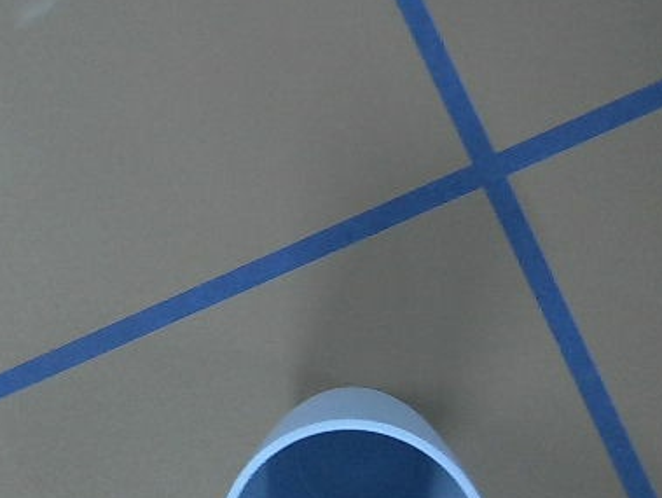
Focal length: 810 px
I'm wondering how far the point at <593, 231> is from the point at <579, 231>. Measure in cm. 0.5
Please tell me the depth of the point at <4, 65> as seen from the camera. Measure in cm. 33.8
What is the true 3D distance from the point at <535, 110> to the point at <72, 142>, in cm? 19.2
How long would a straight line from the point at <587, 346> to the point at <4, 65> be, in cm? 27.0
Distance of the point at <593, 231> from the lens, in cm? 33.3
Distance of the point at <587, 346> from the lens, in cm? 33.5
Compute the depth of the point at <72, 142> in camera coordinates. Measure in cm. 33.8
